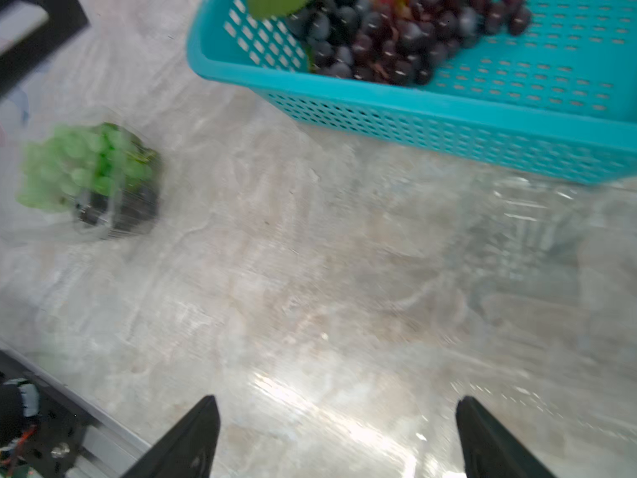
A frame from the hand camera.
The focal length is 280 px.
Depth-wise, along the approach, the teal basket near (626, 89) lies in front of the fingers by 8.0 inches.
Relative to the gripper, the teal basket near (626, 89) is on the right.
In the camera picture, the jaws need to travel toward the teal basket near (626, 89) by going up.
